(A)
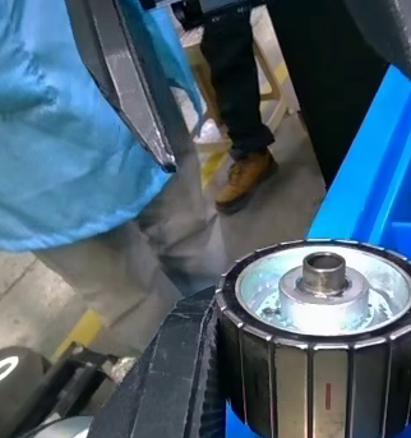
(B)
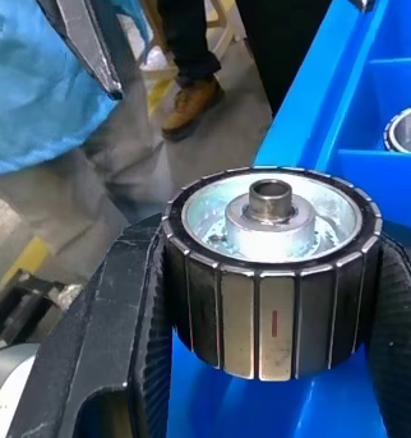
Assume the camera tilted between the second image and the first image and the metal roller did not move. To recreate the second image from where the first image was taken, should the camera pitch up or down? down
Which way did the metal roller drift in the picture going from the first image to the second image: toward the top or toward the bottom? toward the top
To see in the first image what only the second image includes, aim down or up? down
